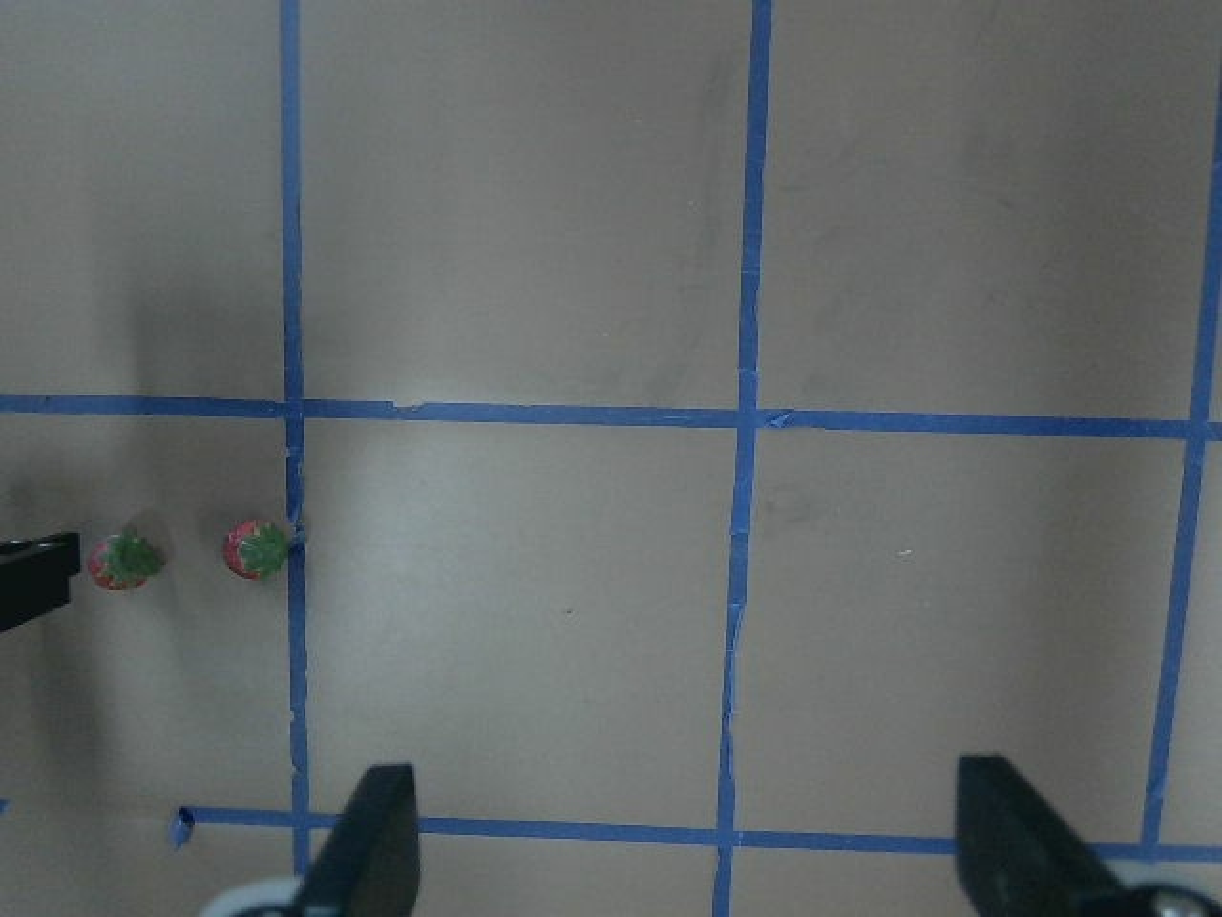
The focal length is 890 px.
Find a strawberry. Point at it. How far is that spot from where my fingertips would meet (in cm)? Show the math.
Where the fingertips would meet: at (681, 781), depth ~ 16.0 cm
Strawberry: at (256, 545), depth ~ 45.9 cm
Forward = object depth - fingertip depth = 45.9 - 16.0 = 29.9 cm
Right of the fingertips ~ -19.7 cm
Down from the fingertips ~ -1.5 cm
Total distance = sqrt(forward**2 + right**2 + down**2) = sqrt(29.9**2 + (-19.7)**2 + (-1.5)**2) = 35.8 cm
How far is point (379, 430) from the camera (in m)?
0.48
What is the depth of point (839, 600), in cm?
47.9
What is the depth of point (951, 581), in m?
0.48
